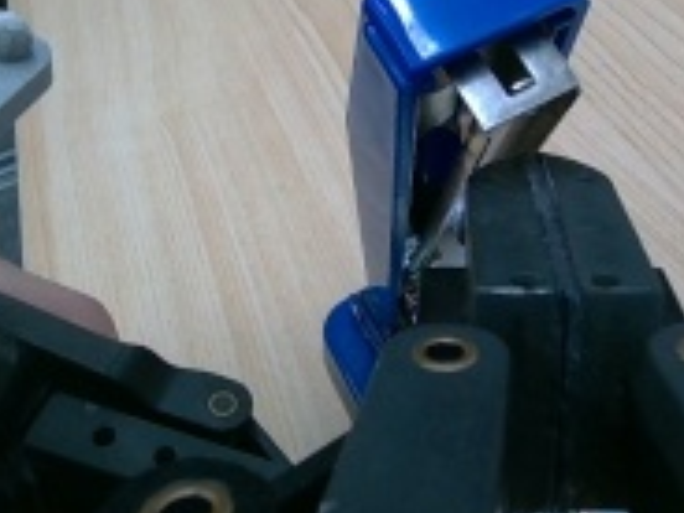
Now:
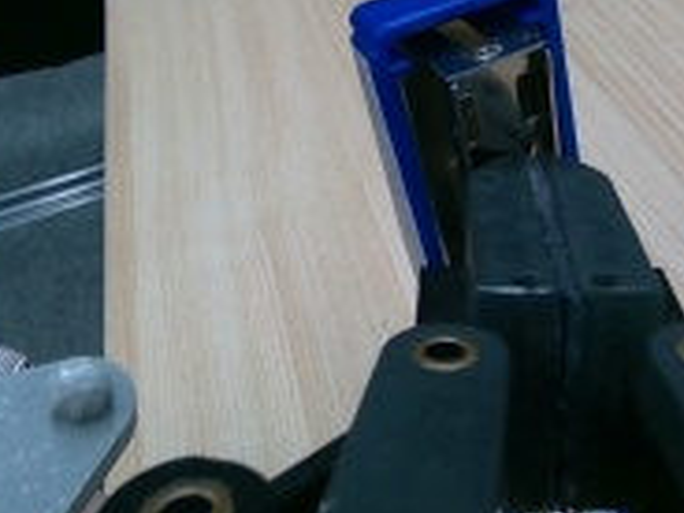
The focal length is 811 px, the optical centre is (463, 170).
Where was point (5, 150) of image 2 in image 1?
out of view
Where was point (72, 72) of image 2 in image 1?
out of view
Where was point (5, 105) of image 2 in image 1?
out of view
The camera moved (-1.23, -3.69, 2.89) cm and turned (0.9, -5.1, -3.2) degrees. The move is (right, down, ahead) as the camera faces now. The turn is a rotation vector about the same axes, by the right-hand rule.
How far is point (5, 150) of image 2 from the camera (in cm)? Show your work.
In image 1: out of view, so can't triangulate
Estimated depth ≈ 141.7 cm
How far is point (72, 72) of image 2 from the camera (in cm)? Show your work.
In image 1: out of view, so can't triangulate
Estimated depth ≈ 158.0 cm
